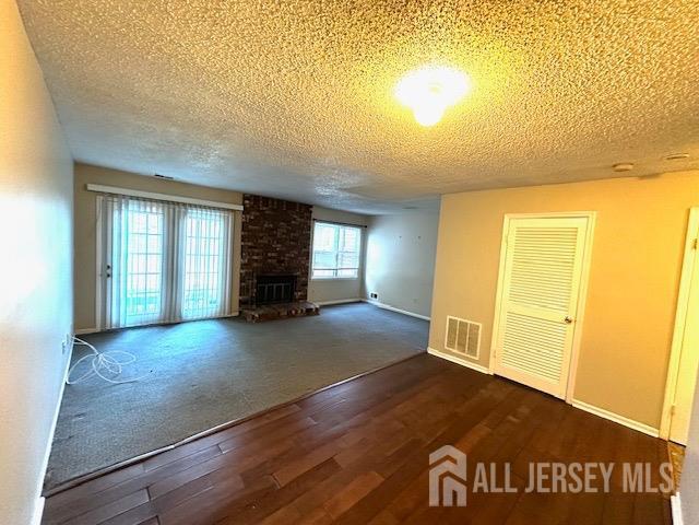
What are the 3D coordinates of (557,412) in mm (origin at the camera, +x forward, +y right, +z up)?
(2828, 2046, -1477)

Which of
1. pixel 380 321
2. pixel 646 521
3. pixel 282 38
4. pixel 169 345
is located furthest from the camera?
pixel 380 321

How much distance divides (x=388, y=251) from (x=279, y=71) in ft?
19.6

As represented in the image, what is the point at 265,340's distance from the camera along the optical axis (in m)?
4.25

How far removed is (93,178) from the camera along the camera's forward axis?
12.8 feet

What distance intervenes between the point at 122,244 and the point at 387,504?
4.56 m

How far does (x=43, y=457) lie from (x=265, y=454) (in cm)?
128

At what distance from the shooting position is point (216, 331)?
446 centimetres

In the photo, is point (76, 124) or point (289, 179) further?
point (289, 179)

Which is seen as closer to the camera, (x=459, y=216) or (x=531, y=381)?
(x=531, y=381)

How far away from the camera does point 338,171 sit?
3270 millimetres

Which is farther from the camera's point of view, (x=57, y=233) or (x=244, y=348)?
(x=244, y=348)

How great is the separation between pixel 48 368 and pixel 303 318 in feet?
13.0

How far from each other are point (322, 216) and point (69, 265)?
4536mm

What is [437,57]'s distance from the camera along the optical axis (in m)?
1.26

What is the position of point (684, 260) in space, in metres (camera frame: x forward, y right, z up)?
(2.43, 2.83, 0.01)

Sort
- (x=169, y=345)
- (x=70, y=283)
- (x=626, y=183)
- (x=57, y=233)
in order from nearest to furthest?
(x=57, y=233) < (x=626, y=183) < (x=70, y=283) < (x=169, y=345)

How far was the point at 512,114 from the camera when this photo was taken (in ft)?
5.63

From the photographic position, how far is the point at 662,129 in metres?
1.75

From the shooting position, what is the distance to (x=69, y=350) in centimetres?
310

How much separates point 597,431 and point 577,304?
1.15 m

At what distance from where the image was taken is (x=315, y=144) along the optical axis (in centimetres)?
244

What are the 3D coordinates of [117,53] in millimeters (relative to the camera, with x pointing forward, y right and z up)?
(1362, -1100, 991)
